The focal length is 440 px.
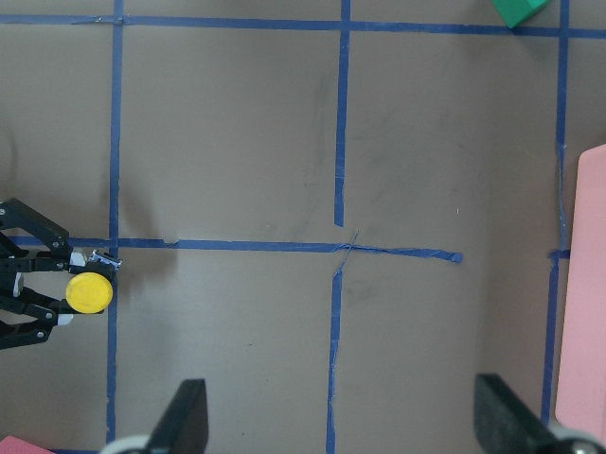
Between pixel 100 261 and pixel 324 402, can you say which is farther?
pixel 324 402

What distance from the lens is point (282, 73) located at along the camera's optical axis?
463mm

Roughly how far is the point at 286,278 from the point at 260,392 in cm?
13.0

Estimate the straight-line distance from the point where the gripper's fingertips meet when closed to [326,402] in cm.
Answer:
35.0

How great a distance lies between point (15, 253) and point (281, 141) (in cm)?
26.8

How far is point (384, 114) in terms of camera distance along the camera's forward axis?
0.47 m

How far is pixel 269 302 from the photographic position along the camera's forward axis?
1.565ft

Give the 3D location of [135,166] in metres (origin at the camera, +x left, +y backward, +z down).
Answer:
(0.179, -0.468, -0.066)

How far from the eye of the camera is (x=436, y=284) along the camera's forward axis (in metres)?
0.48

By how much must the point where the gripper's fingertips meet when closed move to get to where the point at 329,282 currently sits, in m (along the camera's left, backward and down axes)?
(-0.015, -0.316, 0.001)

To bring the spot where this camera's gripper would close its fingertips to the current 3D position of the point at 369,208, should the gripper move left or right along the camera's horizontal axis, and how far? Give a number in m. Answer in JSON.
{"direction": "right", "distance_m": 0.058}

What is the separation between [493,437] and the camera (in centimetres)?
13.0

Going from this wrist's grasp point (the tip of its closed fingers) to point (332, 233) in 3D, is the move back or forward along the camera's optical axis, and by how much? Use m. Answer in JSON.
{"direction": "forward", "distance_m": 0.312}

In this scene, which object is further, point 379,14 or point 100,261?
point 379,14

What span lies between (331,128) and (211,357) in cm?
28.0

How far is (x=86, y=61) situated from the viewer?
0.46m

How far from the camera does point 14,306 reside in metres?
0.37

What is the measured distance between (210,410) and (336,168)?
29.8cm

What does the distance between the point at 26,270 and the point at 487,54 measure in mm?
490

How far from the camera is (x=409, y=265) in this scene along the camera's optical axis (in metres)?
0.47

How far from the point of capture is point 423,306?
478 mm

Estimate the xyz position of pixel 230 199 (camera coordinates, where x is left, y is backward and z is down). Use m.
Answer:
(0.079, -0.471, -0.032)

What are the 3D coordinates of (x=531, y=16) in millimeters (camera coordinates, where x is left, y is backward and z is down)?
(-238, -459, -223)

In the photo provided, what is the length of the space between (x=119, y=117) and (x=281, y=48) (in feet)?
0.61

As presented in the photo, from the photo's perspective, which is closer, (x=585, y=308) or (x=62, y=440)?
(x=585, y=308)
